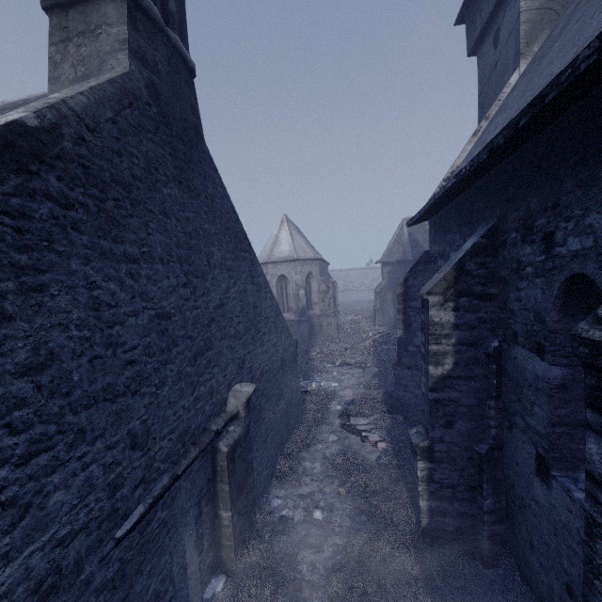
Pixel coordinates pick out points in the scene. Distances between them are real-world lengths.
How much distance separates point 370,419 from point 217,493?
682 centimetres

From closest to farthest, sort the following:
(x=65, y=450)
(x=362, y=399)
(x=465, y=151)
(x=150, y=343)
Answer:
1. (x=65, y=450)
2. (x=150, y=343)
3. (x=465, y=151)
4. (x=362, y=399)

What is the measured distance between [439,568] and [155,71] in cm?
926

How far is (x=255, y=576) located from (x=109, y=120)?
718cm

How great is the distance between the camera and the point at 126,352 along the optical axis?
3510mm

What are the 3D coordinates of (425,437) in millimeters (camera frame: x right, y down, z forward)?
(2392, 2627, 5777)

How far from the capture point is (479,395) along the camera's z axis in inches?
215

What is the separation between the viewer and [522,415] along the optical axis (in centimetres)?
473

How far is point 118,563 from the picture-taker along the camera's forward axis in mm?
3217

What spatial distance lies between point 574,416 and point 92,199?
638 cm

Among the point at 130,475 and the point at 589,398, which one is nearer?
the point at 589,398

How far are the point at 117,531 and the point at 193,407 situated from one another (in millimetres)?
1907

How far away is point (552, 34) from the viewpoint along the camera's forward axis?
24.2ft

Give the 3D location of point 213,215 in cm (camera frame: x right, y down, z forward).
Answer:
(-176, -172, 608)

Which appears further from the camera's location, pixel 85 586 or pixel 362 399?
pixel 362 399

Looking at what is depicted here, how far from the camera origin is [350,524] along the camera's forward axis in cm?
668

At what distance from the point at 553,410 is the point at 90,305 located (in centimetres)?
574

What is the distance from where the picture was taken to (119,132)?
3.65 meters

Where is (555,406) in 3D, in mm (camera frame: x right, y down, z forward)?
(3375, 1404, 3992)

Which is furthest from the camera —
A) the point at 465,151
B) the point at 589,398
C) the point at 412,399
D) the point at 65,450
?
the point at 412,399

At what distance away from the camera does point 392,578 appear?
5.09 meters

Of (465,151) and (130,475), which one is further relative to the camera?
(465,151)

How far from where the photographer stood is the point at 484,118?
29.5ft
